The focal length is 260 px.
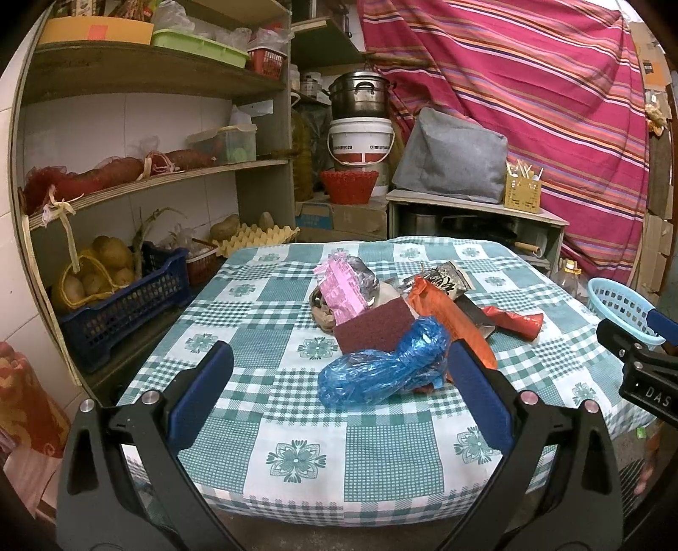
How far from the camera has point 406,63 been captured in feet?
3.344

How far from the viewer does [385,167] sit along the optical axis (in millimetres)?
1138

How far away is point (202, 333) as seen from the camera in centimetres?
33.1

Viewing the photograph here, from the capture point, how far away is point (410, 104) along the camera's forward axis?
1.135 m

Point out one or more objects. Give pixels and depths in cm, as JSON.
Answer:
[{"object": "red wrapper", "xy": [515, 323], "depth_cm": 27.4}, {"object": "pink wrapper", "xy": [341, 293], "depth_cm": 31.8}, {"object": "green checked tablecloth", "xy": [297, 424], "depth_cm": 20.8}, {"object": "orange wrapper", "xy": [449, 314], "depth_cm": 26.1}, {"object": "dark blue crate", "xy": [123, 305], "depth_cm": 37.2}, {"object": "crumpled blue plastic bag", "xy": [382, 369], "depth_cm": 21.3}]

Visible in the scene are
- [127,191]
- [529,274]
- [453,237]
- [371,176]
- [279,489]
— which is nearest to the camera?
[279,489]

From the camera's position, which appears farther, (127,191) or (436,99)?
(436,99)

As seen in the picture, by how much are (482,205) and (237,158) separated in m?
0.855

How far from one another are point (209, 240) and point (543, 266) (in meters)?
1.324

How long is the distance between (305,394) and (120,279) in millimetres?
461

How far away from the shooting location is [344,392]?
0.704 feet

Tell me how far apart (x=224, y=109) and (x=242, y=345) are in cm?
93.3

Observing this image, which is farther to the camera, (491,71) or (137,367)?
(491,71)

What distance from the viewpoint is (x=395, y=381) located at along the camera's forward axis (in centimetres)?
21.2

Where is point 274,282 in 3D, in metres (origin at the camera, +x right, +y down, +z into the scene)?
(-0.118, 0.023, 0.474)

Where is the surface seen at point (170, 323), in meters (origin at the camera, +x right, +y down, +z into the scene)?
(-0.367, 0.117, 0.478)

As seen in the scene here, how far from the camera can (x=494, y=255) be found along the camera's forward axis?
0.556 metres

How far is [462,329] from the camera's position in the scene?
0.245m
